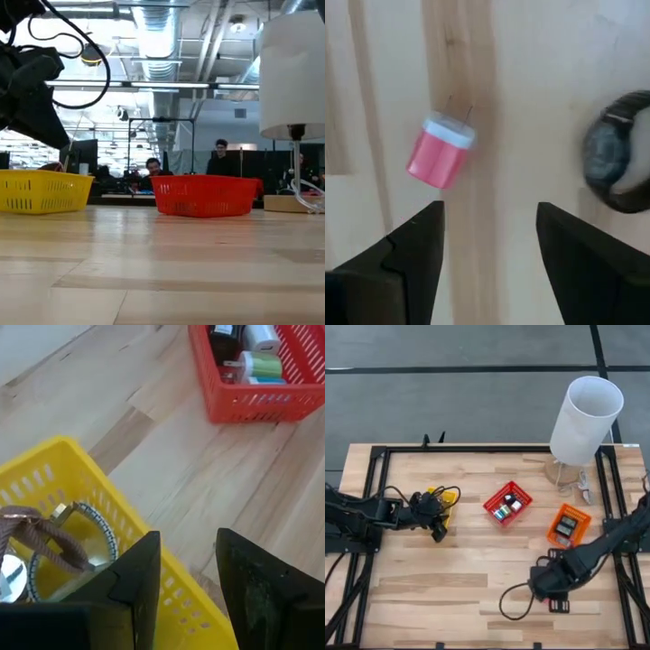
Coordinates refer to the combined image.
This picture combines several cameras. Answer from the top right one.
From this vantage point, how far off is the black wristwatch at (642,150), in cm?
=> 18.3 cm
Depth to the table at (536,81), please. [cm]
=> 17.3 cm
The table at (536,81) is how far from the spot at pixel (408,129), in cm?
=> 8.4 cm
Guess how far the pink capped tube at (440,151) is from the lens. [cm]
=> 15.7 cm
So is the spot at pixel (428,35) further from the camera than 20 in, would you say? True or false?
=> False
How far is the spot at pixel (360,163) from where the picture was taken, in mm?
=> 193 mm
